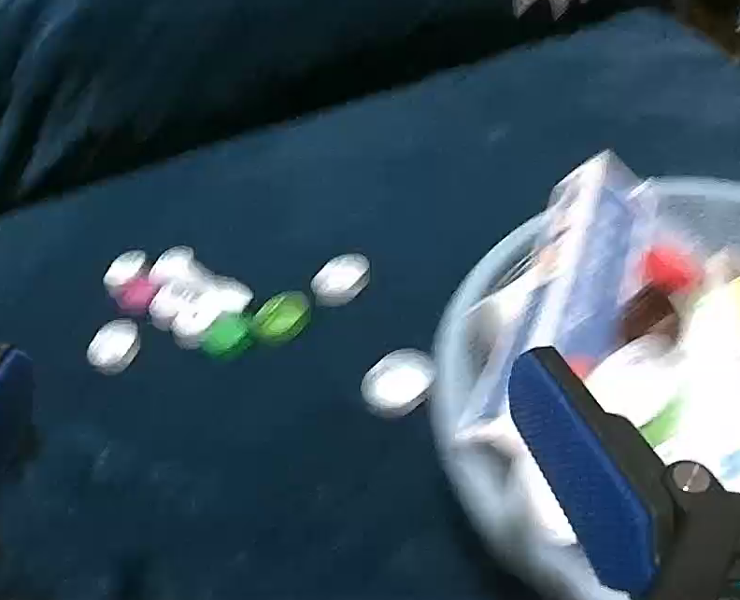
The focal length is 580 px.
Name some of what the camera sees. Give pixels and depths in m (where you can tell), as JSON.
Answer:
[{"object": "heaped blue duvet", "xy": [133, 52], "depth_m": 0.487}, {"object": "basket", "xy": [478, 351]}]

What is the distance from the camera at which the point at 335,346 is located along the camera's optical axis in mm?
348

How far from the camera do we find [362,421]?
305 mm

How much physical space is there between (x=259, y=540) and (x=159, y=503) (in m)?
0.06

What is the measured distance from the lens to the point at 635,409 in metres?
0.17

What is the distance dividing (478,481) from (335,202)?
323 mm

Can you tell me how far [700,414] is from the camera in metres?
0.16

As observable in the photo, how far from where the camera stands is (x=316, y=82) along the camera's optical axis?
1.893 ft

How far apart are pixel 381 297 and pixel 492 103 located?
302 millimetres

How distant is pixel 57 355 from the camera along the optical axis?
0.36 m

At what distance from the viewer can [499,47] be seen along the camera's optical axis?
25.25 inches

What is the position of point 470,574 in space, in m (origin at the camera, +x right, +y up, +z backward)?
(0.048, -0.122, -0.231)

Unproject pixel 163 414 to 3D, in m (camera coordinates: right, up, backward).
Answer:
(-0.118, -0.071, -0.319)

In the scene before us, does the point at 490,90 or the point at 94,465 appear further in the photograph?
the point at 490,90

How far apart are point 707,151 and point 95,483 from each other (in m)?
0.55

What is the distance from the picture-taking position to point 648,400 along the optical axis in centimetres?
17.4

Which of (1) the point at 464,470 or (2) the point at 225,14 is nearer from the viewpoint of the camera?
(1) the point at 464,470

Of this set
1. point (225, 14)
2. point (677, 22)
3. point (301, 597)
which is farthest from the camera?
point (677, 22)
